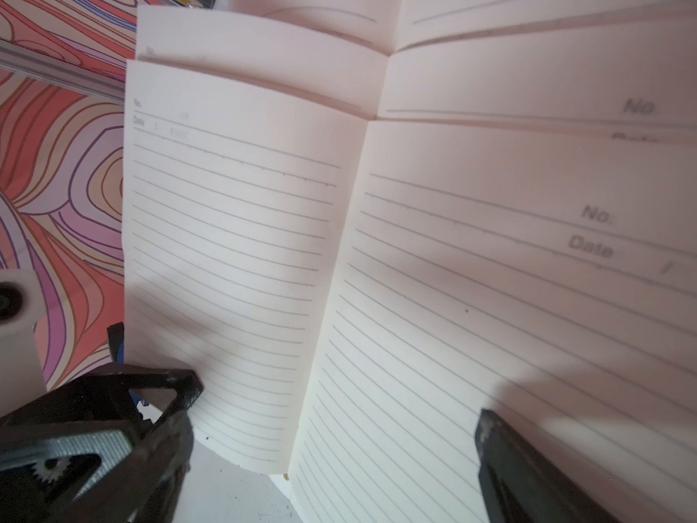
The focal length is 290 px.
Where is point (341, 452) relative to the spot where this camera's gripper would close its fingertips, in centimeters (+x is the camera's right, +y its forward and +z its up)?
(-0.1, 6.1, -4.5)

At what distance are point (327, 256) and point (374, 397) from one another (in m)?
0.070

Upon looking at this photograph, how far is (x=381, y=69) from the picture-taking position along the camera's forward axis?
0.445 feet

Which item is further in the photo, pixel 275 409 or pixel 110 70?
pixel 110 70

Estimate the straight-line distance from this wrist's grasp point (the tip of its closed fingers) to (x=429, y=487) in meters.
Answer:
0.062

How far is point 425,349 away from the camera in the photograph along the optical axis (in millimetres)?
126

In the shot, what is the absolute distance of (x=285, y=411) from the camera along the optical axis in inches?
7.05

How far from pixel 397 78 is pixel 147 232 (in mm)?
154

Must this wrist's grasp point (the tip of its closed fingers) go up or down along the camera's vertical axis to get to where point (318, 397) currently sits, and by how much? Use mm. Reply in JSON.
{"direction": "down", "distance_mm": 24}

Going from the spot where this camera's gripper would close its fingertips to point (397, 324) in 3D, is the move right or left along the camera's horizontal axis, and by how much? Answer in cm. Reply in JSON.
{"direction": "right", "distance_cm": 2.5}

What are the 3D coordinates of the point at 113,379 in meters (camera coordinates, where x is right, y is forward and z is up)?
(-0.152, 0.183, -0.071)

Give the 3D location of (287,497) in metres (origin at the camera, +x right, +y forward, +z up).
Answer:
(-0.042, 0.200, -0.152)

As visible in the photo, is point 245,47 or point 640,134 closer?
point 640,134

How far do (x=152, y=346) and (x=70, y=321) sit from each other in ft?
1.991

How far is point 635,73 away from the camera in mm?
78

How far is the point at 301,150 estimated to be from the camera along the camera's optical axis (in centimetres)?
13.5

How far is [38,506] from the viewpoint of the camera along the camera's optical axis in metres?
0.133

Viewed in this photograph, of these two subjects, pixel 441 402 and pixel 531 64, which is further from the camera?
pixel 441 402

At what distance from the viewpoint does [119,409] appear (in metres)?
0.184

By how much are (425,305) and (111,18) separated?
2.091ft

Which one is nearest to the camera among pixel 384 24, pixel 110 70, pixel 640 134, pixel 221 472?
pixel 640 134

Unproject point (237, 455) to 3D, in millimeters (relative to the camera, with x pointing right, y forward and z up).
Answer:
(-72, 185, -116)

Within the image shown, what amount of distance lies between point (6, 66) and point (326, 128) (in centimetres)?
78.7

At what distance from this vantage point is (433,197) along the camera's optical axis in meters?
0.117

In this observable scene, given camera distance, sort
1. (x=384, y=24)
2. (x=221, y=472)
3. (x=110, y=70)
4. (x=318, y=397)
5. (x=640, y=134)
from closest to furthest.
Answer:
1. (x=640, y=134)
2. (x=384, y=24)
3. (x=318, y=397)
4. (x=221, y=472)
5. (x=110, y=70)

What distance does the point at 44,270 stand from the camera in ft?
1.841

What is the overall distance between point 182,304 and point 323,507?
13.6cm
